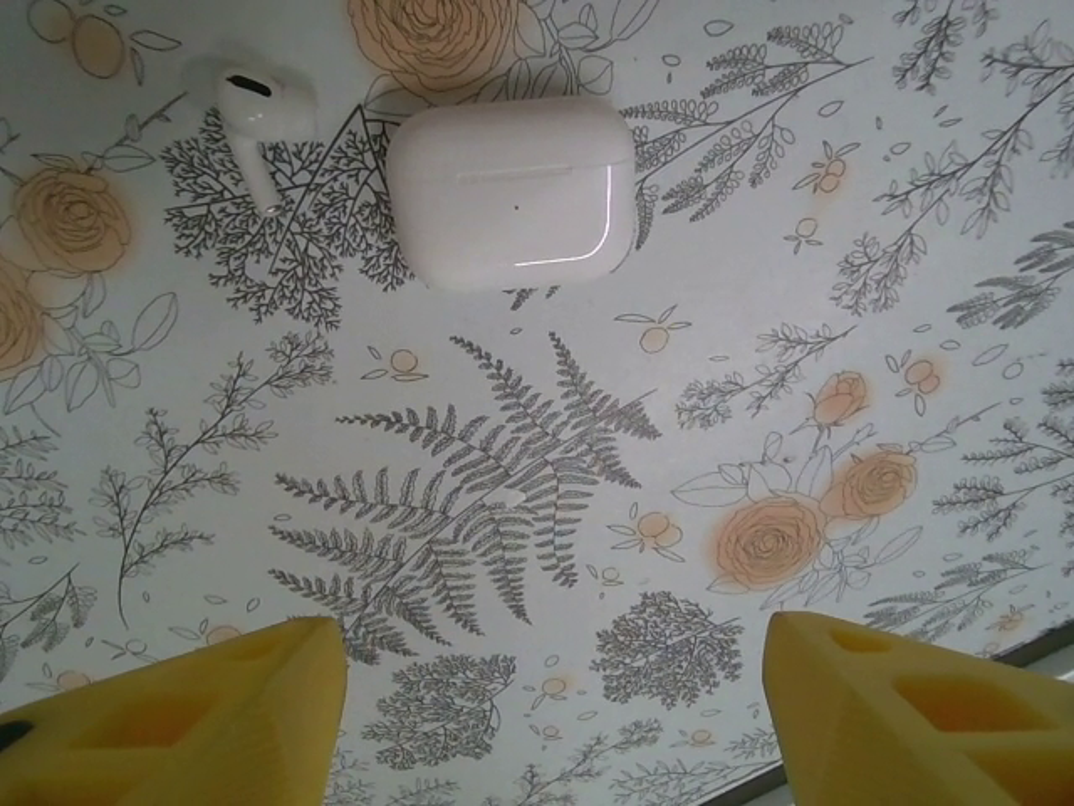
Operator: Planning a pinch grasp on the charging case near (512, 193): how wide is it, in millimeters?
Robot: Just about 58 mm.
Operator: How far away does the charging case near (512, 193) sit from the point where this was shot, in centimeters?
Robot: Looks like 15.2 cm.
